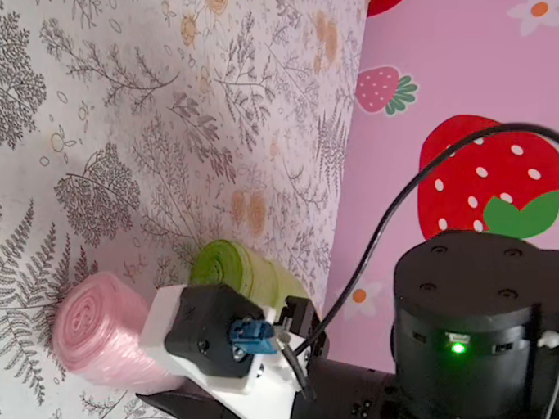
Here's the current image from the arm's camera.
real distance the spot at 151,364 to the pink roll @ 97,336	32 mm
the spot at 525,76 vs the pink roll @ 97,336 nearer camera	the pink roll @ 97,336
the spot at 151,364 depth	275 mm
